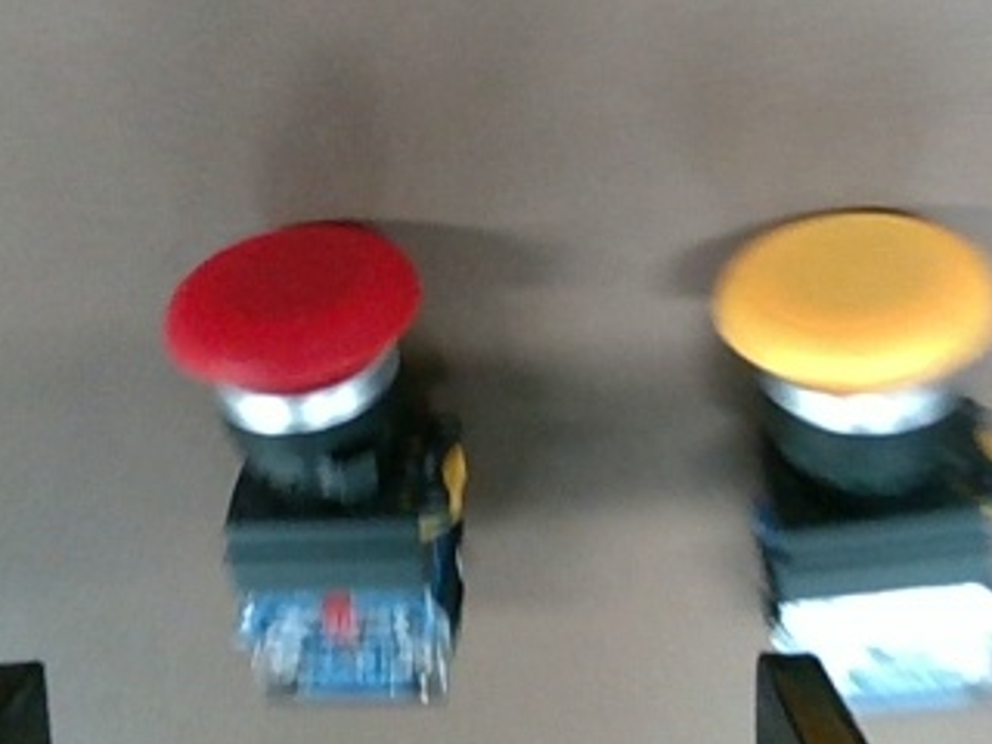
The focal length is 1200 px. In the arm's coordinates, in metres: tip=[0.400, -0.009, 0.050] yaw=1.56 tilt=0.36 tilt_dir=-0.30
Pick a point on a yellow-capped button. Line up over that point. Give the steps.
Yellow-capped button: at (841, 299)
Spot straight below the gripper: (425, 558)
Offset right in the picture ≈ 0.056 m
Offset up in the picture ≈ 0.049 m
Picture right, in the arm's axes = (cos(yaw), sin(yaw)) = (cos(1.56), sin(1.56)) = (0.011, 1.000)
Picture up, in the arm's axes = (-sin(yaw), cos(yaw)) = (-1.000, 0.011)
Move = offset right × picture right + offset up × picture up = 0.056 × (0.011, 1.000) + 0.049 × (-1.000, 0.011) = (-0.048, 0.057) m
Target = tip + move = (0.400, -0.009) + (-0.048, 0.057) = (0.352, 0.048) m
Distance to move = √((-0.048)² + 0.057²) = 0.075 m
Already lined up (within 0.02 m)? 0.075 ≥ 0.02, so no
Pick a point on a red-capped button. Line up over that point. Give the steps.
Red-capped button: at (292, 311)
Spot straight below the gripper: (425, 558)
Offset right in the picture ≈ -0.017 m
Offset up in the picture ≈ 0.043 m
Picture right, in the arm's axes = (cos(yaw), sin(yaw)) = (cos(1.56), sin(1.56)) = (0.011, 1.000)
Picture up, in the arm's axes = (-sin(yaw), cos(yaw)) = (-1.000, 0.011)
Move = offset right × picture right + offset up × picture up = -0.017 × (0.011, 1.000) + 0.043 × (-1.000, 0.011) = (-0.043, -0.017) m
Target = tip + move = (0.400, -0.009) + (-0.043, -0.017) = (0.357, -0.026) m
Distance to move = √((-0.043)² + (-0.017)²) = 0.046 m
Already lined up (within 0.02 m)? 0.046 ≥ 0.02, so no
